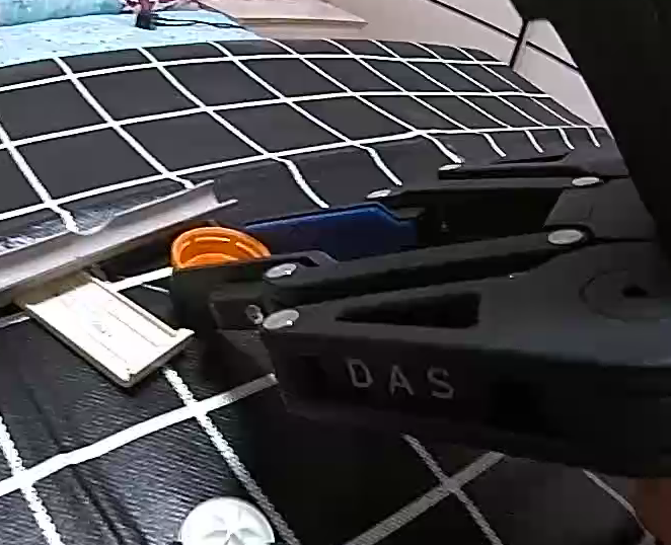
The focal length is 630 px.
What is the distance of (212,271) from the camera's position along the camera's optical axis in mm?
165

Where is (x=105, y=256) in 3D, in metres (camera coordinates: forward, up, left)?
(0.181, 0.006, 0.069)

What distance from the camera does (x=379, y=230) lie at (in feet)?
0.57

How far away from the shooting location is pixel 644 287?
87 mm

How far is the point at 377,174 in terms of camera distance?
28.2 cm

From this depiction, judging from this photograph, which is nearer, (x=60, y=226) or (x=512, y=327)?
(x=512, y=327)

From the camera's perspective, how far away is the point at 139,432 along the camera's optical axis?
0.474ft

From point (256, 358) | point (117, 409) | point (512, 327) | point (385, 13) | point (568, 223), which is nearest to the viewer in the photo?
point (512, 327)

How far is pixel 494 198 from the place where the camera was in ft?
0.54

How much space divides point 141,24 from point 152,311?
1.31 metres

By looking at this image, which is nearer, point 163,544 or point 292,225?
point 163,544

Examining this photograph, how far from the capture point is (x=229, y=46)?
365 mm

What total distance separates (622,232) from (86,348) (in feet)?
0.43

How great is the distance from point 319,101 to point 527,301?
0.850 ft

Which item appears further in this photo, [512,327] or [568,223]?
[568,223]

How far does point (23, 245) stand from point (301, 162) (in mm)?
135

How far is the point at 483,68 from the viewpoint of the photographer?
489 millimetres

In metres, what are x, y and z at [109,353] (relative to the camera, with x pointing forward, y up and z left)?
(0.158, -0.021, 0.060)

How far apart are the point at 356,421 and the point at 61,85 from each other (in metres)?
0.26

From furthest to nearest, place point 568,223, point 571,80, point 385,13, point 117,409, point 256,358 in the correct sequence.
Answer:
point 385,13 → point 571,80 → point 256,358 → point 117,409 → point 568,223

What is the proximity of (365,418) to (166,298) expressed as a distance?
0.337 feet

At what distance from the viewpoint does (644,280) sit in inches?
3.54

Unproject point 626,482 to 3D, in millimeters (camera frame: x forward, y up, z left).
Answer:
(181, -62, -98)
